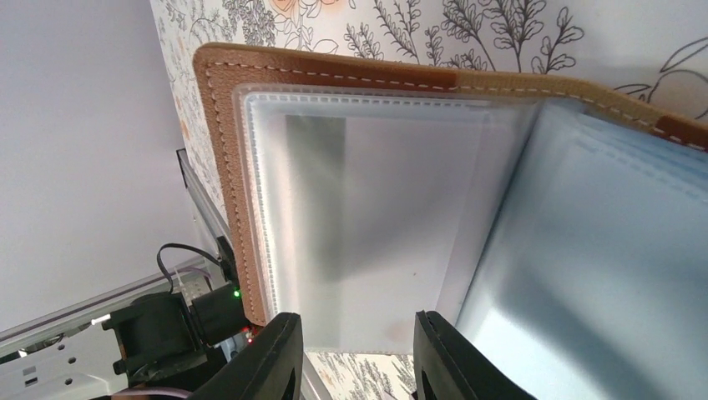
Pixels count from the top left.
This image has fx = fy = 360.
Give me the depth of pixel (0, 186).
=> Somewhere near 19.5in.
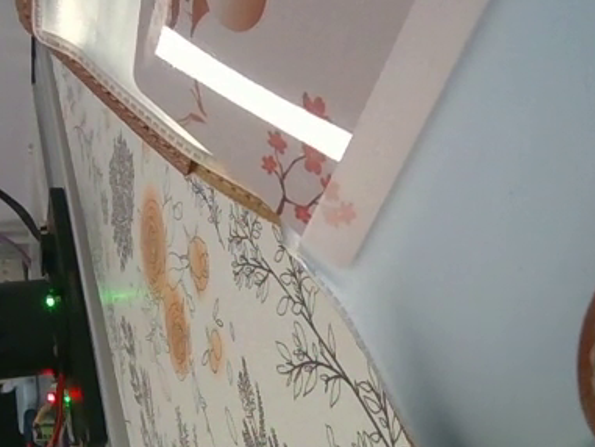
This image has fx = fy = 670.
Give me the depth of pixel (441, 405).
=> Somewhere near 3.8in.
